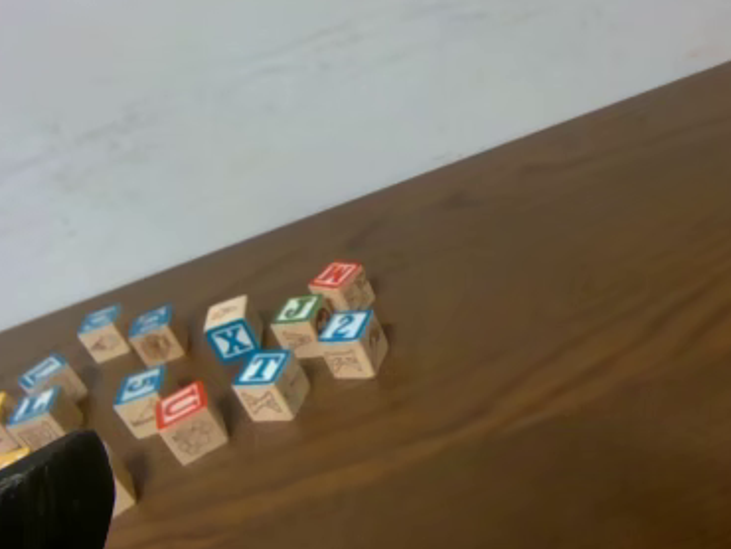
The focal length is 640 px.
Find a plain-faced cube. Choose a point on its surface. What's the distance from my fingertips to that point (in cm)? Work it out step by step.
Where the fingertips would meet: at (421, 487), depth ≈ 9.5 cm
Plain-faced cube: at (188, 429), depth ≈ 36.5 cm
Forward = object depth - fingertip depth = 36.5 - 9.5 = 27.0 cm
Right of the fingertips ≈ -13.3 cm
Down from the fingertips ≈ 6.7 cm
Straight-line distance = √(forward² + right² + down²) = √(27.0² + (-13.3)² + 6.7²) = 30.8 cm
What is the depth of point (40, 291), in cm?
60.8
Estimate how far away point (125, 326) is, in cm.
50.4
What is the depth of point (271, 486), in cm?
33.9
